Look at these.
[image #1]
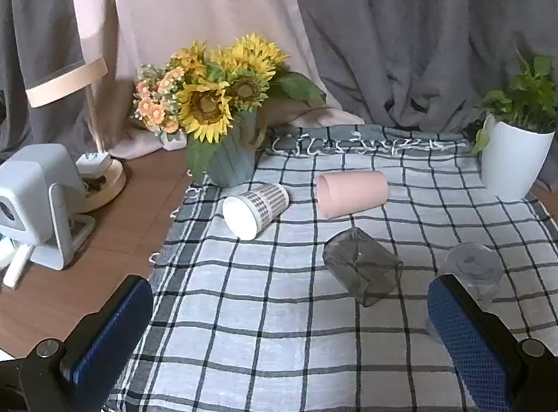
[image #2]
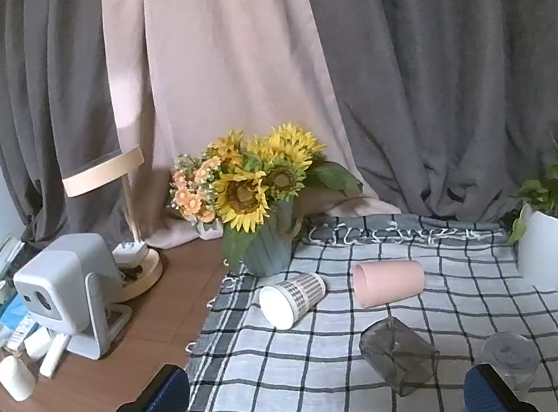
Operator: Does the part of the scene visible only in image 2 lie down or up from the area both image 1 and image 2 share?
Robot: up
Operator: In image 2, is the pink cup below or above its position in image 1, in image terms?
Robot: below
